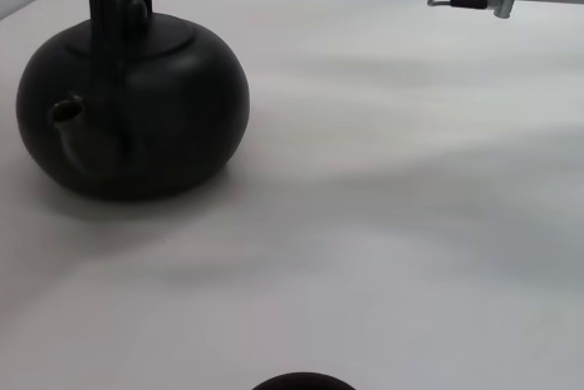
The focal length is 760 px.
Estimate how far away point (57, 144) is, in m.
0.413
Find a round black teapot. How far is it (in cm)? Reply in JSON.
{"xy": [132, 100], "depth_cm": 39.8}
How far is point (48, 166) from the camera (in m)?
0.431
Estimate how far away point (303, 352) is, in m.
0.342
